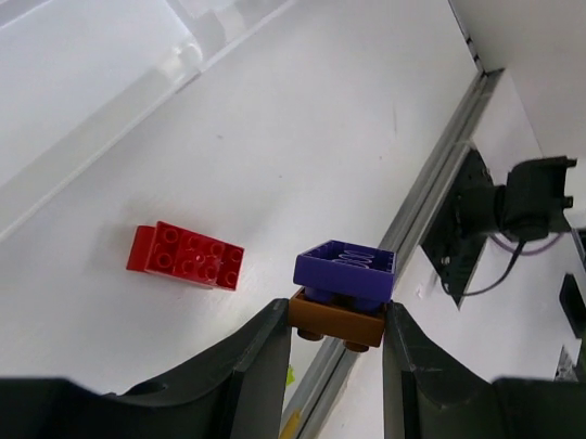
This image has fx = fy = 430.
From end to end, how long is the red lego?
7.0 centimeters
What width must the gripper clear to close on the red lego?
3.1 centimeters
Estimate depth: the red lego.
26.8 centimeters
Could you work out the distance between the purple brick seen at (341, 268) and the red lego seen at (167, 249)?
17.3 centimeters
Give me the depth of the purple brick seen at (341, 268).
13.5 centimeters
